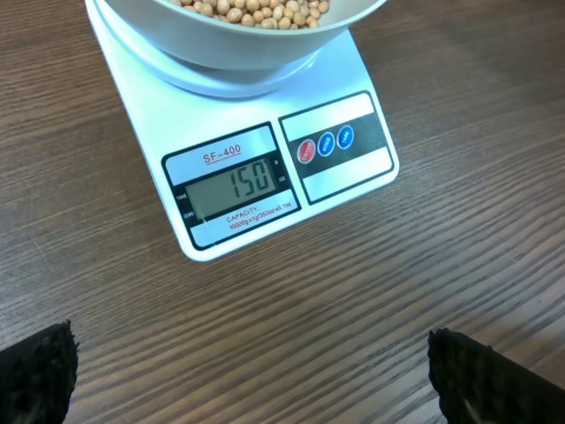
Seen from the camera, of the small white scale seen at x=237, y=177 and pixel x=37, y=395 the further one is the small white scale seen at x=237, y=177.
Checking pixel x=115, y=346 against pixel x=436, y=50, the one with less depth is pixel x=115, y=346.
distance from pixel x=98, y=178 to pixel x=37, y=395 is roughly fifteen centimetres
